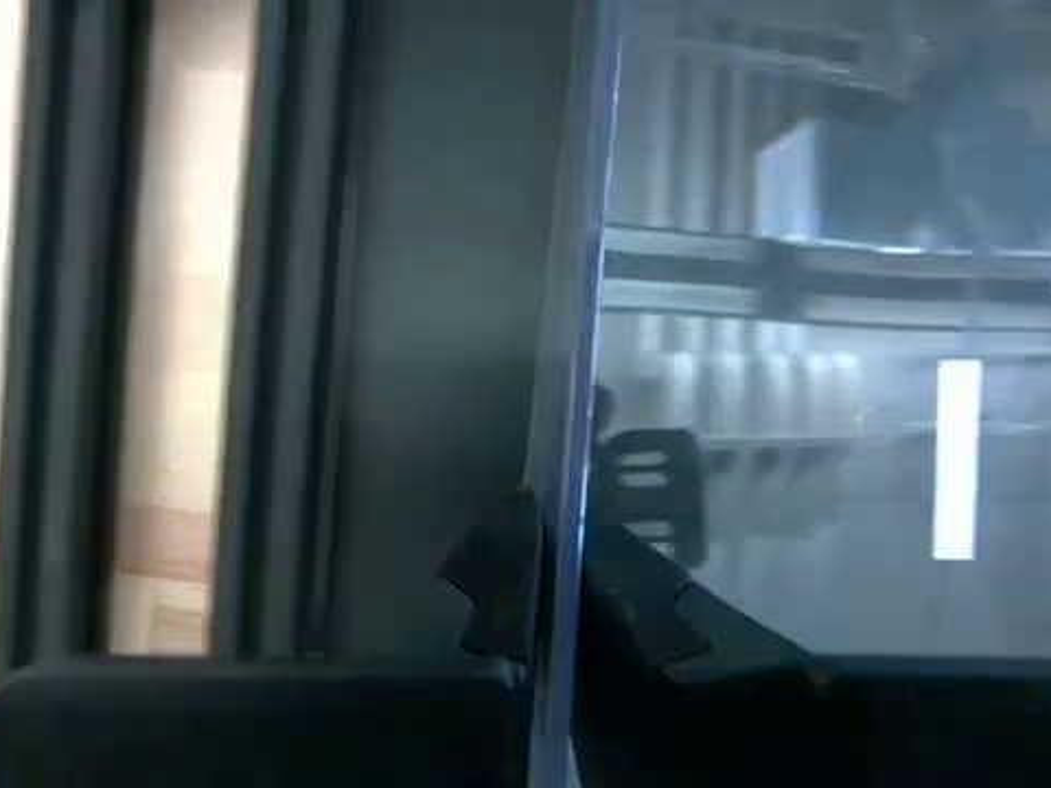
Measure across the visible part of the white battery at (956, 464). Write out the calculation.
Real size ~ 4.6 cm
Edge pixels: (954, 559), (959, 360)
Size in pixels = sqrt((959 - 954)**2 + (559 - 360)**2) = 199 px
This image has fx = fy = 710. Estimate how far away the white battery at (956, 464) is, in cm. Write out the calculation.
Distance = focal length * real size / size in pixels = 710 * 4.6 / 199 = 16.4 cm
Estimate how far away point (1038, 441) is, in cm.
16.1
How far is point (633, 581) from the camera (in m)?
0.07
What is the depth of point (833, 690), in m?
0.04
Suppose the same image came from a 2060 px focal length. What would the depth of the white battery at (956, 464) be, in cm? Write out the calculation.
Distance = focal length * real size / size in pixels = 2060 * 4.6 / 199 = 47.6 cm
